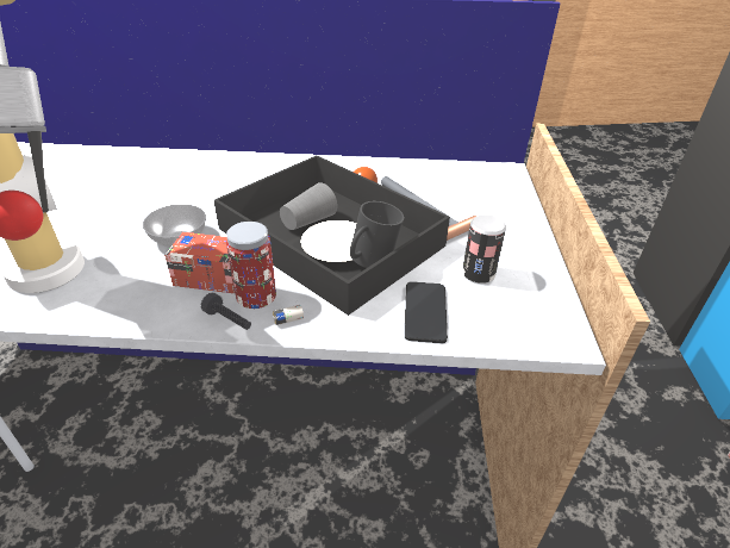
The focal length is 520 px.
does the mug at 374,234 exceed 50 cm in distance from the camera
(yes/no)
Yes
I'd like the distance from the camera to the cup at 309,206.
~110.9 cm
which one closer to camera, the bowl at 173,223 or the surface at 493,238?
The surface at 493,238
